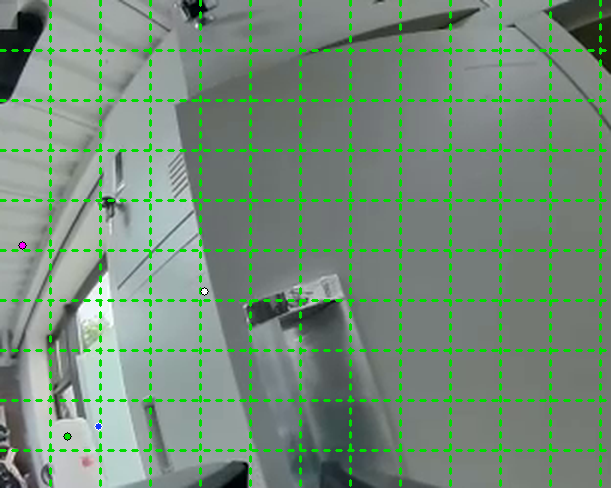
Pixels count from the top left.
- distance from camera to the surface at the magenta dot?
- 2025 mm
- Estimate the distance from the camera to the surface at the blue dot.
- 1852 mm
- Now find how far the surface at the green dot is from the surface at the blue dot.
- 1158 mm
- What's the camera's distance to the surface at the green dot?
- 1015 mm
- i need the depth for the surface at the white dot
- 297 mm
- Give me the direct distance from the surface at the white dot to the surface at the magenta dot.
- 2952 mm
